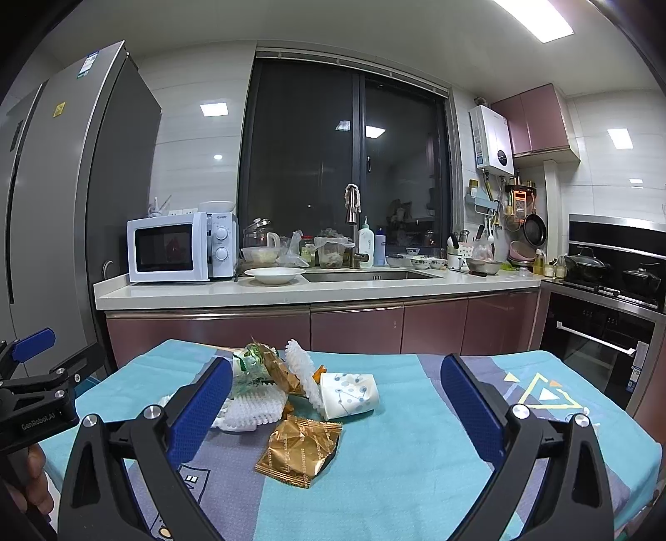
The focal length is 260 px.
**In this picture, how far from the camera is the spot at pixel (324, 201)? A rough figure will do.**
Its depth is about 1.44 metres.

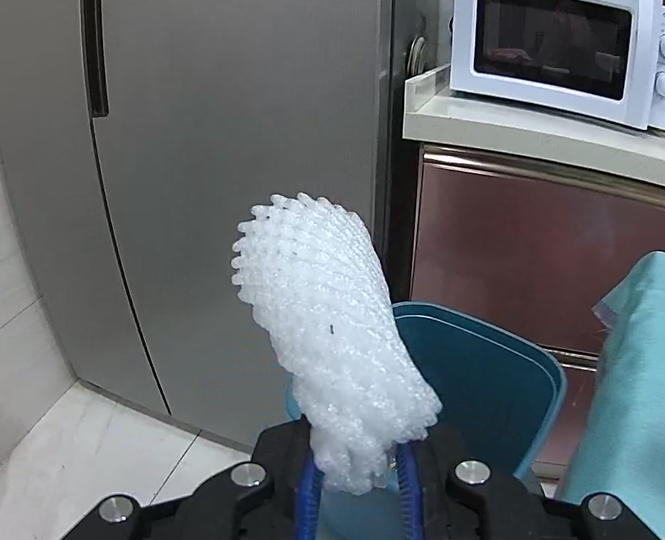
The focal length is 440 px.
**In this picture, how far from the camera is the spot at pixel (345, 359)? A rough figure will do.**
Its depth is about 0.10 metres.

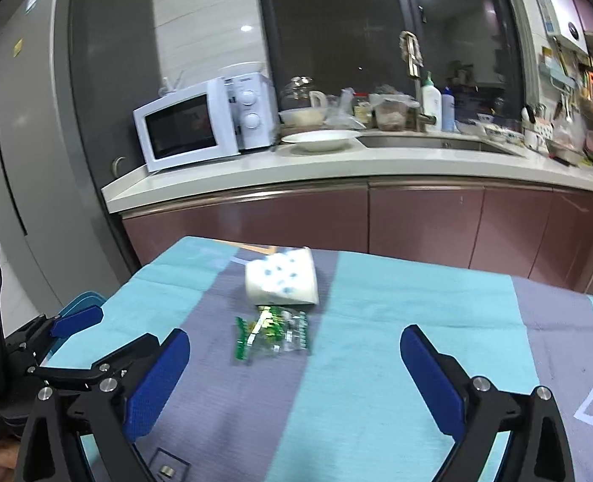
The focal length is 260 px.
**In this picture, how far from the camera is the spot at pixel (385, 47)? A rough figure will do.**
Its depth is about 0.93 metres.

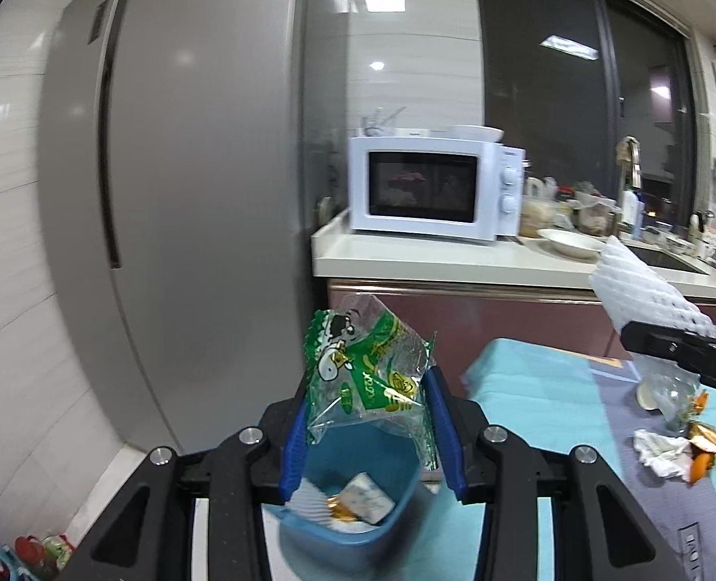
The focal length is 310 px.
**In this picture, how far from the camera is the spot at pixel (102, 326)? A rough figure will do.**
Its depth is about 0.70 metres.

